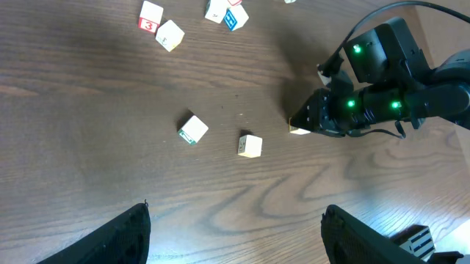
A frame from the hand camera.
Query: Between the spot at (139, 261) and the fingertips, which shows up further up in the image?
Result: The fingertips are further up in the image.
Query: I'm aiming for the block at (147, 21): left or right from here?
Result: Left.
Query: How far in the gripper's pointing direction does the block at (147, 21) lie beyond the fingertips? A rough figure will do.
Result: Something like 33 centimeters.
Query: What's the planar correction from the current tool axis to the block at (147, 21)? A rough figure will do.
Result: Move the gripper 14 centimeters left and 6 centimeters up.
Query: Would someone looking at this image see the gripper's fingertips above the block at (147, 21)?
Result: No.
